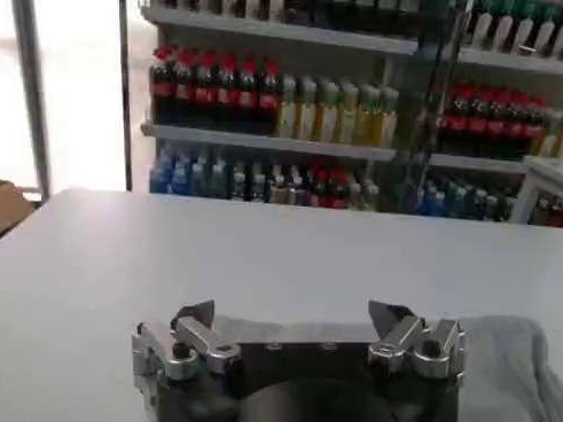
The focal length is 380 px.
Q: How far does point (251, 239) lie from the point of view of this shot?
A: 0.49 metres
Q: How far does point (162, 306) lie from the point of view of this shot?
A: 0.35 metres
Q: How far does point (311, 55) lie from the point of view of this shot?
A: 1.57 metres
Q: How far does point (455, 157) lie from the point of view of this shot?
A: 1.38 metres
